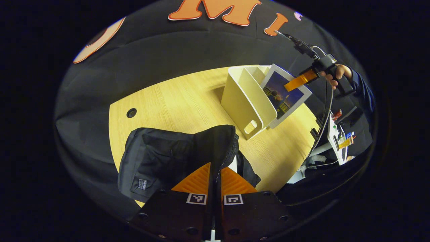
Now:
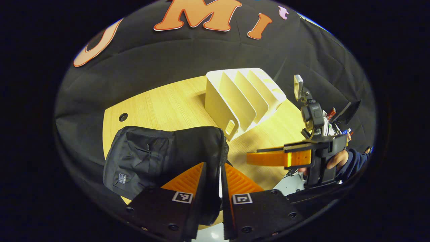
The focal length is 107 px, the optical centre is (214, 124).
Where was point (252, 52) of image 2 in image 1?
[267, 48]
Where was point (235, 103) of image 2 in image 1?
[255, 102]
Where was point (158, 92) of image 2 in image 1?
[169, 85]
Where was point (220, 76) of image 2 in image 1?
[240, 72]
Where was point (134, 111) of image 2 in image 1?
[144, 106]
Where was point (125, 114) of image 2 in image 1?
[134, 109]
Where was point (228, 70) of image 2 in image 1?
[249, 67]
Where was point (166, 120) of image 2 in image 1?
[180, 116]
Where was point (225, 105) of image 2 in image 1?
[248, 105]
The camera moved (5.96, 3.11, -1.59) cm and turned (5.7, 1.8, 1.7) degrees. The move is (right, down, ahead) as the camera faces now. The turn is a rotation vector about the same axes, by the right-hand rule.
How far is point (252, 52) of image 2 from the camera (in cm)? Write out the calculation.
Match in image 1: (267, 48)
Lens distortion: too large to triangulate
Estimated depth ≈ 58.5 cm
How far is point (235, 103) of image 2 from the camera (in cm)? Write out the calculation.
Match in image 1: (255, 102)
Lens distortion: too large to triangulate
Estimated depth ≈ 41.2 cm
